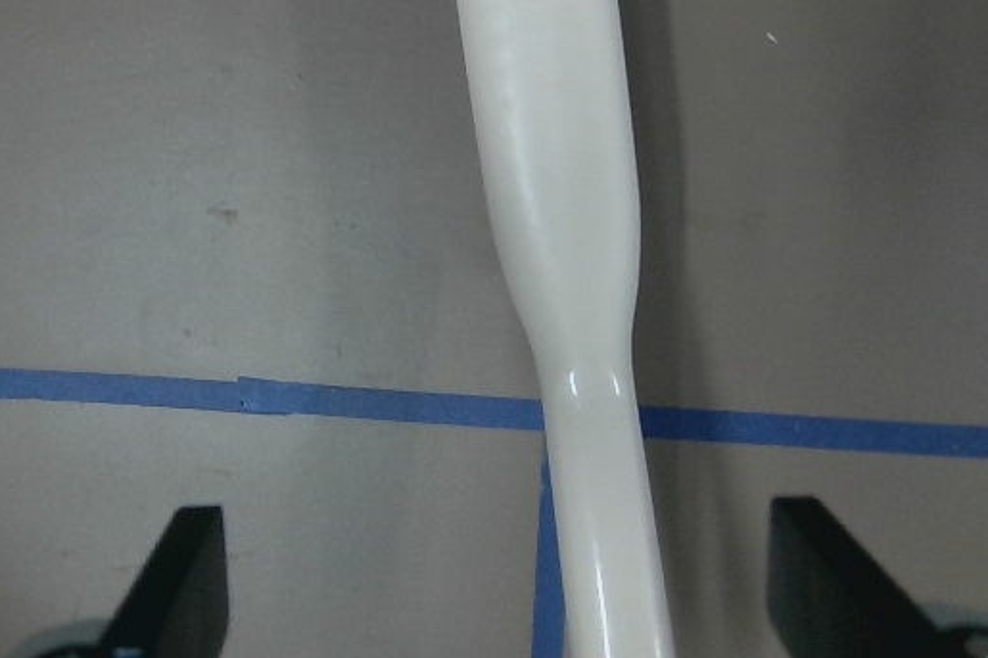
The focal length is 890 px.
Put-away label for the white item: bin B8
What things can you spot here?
A glossy white elongated object, blue tape strips, a grey-brown surface and two dark gripper fingers.

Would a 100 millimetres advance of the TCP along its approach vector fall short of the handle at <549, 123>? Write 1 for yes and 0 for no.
0

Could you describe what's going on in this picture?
A smooth, glossy white object, wide at the top and narrowing toward the bottom, runs down the middle of the view over a plain grey-brown surface. Strips of blue tape cross the surface behind it. Two dark, blurry gripper fingers poke in at the lower left and lower right.

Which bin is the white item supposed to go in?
The white item should go in bin B8.

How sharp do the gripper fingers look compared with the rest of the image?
Blurry and out of focus.

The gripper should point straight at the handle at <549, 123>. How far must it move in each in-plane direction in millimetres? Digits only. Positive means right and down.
(16, -71)

